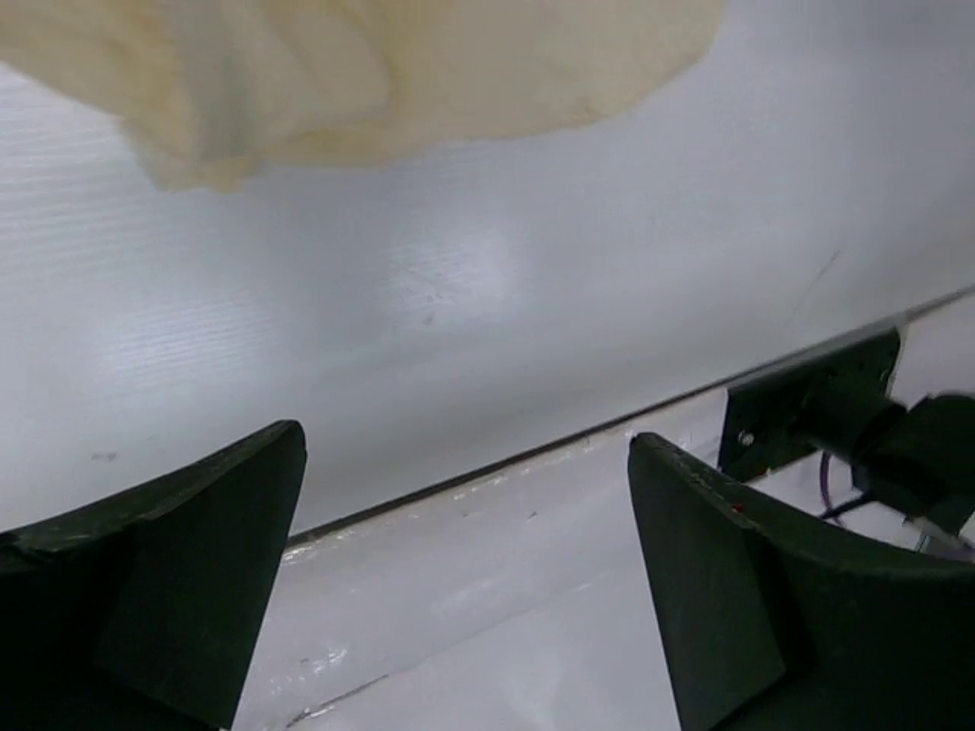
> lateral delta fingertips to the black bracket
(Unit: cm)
26.5 right
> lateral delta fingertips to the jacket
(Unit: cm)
3.5 left
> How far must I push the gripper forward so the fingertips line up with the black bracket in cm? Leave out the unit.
20.6
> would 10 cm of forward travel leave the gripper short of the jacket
Yes
